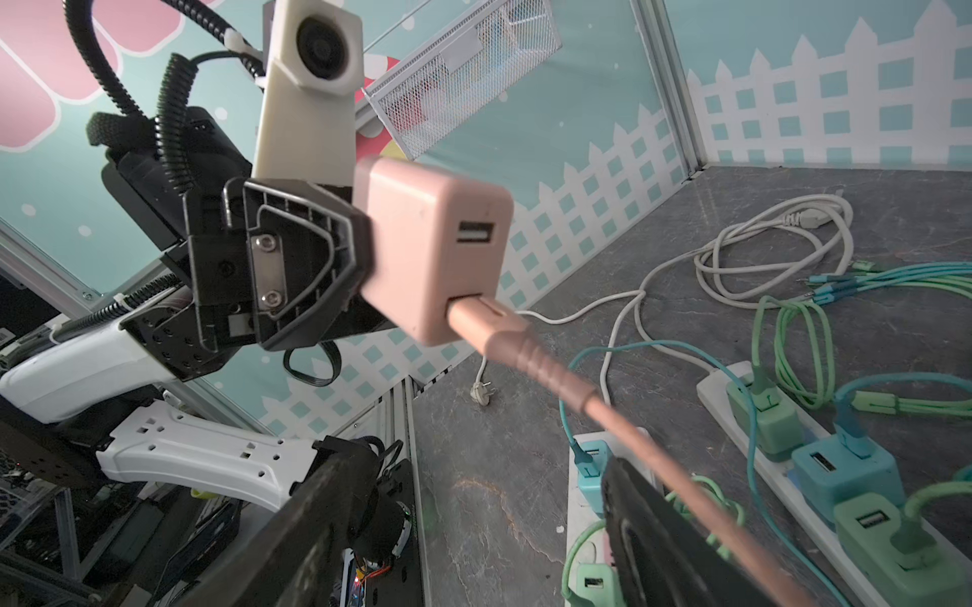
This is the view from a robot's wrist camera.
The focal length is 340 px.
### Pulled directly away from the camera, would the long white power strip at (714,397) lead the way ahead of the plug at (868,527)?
Yes.

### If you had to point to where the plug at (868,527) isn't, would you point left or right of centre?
Left.

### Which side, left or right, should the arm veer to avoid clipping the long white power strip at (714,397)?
Left.

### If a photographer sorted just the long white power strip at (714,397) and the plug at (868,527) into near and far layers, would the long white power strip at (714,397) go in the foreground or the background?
The background.

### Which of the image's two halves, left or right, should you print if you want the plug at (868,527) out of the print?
Left.

